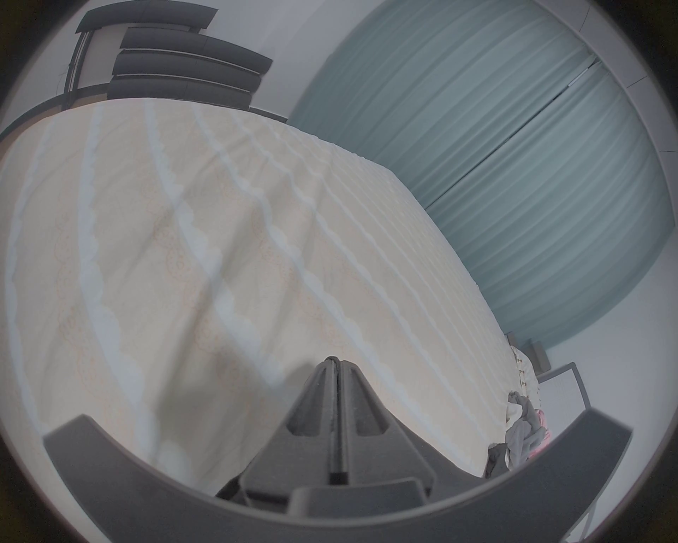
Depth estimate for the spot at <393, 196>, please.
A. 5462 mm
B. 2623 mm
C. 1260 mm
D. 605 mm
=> D
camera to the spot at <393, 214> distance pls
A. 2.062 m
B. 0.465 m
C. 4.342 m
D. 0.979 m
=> B
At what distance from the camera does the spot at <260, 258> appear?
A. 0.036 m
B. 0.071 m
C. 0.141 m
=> C
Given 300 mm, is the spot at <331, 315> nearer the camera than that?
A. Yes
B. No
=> A
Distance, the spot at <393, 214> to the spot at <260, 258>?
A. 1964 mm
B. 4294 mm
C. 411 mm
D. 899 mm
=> C
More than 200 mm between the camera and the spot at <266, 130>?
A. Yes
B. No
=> A
